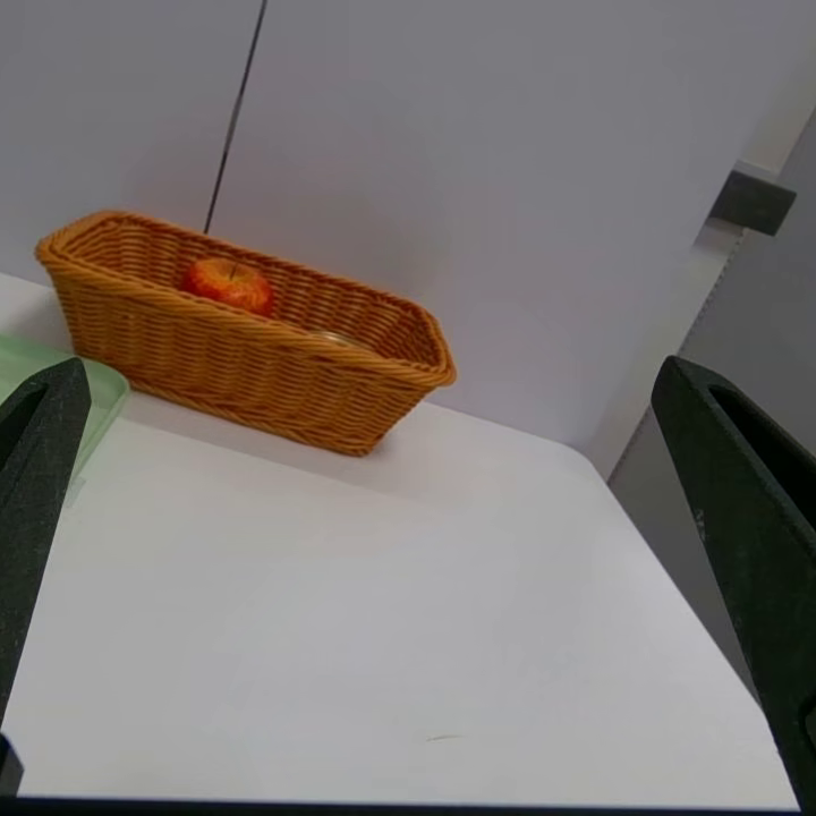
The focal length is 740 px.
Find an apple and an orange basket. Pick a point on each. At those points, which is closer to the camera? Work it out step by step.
Apple: at (226, 281), depth ≈ 56.6 cm
Orange basket: at (271, 372), depth ≈ 49.9 cm
Compare the depths: 49.9 < 56.6
Answer: orange basket
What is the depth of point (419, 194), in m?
0.623
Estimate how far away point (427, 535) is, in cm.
47.2
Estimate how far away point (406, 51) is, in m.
0.575
